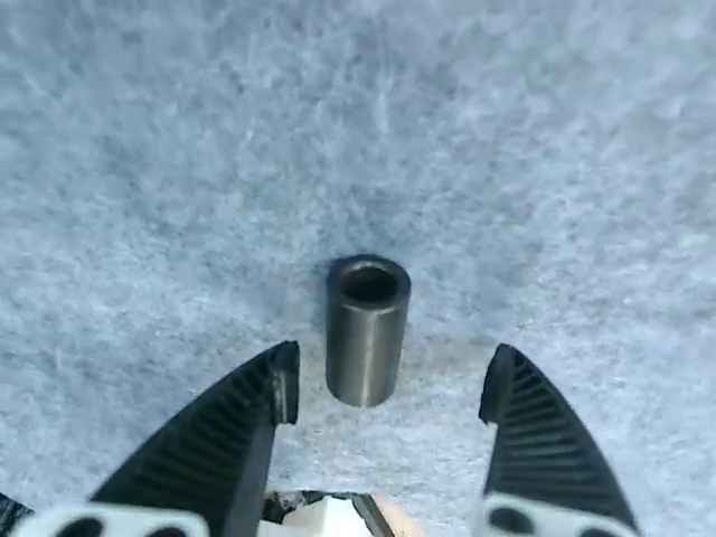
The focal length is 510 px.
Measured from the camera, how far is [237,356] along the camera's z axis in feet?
0.439

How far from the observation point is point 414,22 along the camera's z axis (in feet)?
0.253

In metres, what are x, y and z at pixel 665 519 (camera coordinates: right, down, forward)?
(0.106, 0.087, 0.171)

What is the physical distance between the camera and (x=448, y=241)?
104mm

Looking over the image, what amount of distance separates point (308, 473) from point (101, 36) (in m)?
0.141

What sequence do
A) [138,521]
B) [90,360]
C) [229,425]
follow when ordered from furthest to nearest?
[90,360] → [229,425] → [138,521]

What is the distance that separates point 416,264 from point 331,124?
0.119ft

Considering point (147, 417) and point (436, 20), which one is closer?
point (436, 20)

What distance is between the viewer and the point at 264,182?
9.8 centimetres

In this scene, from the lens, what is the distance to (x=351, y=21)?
0.078 metres

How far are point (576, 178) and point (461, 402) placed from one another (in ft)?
0.237

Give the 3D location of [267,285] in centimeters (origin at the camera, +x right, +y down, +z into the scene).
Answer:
(-1.9, 0.6, 11.6)

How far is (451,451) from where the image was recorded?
15.6 cm

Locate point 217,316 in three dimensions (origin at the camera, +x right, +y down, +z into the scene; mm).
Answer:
(-32, 13, 124)

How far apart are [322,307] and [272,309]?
0.012 m

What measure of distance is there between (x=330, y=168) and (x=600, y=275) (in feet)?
0.199

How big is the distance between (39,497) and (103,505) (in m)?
0.164

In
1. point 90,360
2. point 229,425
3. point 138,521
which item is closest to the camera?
point 138,521

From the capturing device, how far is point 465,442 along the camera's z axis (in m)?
0.152

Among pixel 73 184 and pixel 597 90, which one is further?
pixel 73 184

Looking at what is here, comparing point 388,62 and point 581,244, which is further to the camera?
point 581,244

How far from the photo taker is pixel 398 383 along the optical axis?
137 millimetres

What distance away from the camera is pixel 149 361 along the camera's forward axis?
5.45 inches
